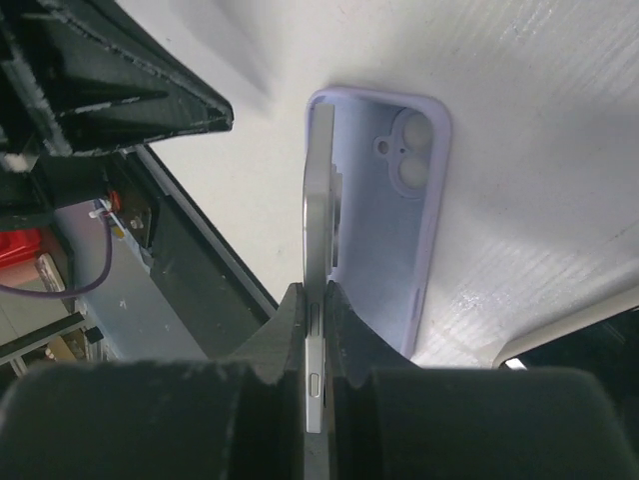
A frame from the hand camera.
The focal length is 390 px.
Depth estimate for point <625, 160>, please.
(A) 22.3 cm
(B) 12.7 cm
B
Need depth of the phone at <318, 221> from the camera.
(A) 11.5 cm
(B) 19.4 cm
A
Tell me how far into the scene point <598, 349> sits, measured from the camera.
(A) 14.3 cm
(B) 24.6 cm
A
how far point <357, 158> from the phone at <318, 221>
(A) 4.4 cm
(B) 9.2 cm
(C) 19.4 cm
B
If I'm looking through this camera, how far away is point <357, 158>?
(A) 19.8 cm
(B) 6.0 cm
(C) 10.9 cm
(D) 3.3 cm
A
Tell me how much more distant point <182, 347> is than point <533, 205>.
(A) 17.4 cm
(B) 31.5 cm
B
What's the depth to point <474, 33>?
(A) 24.9 cm
(B) 4.7 cm
(C) 14.3 cm
(D) 8.2 cm
C
Give the 3D distance separating point <625, 160> and point <474, 33>.
(A) 10.1 cm
(B) 14.8 cm
(C) 21.8 cm
(D) 6.8 cm
D
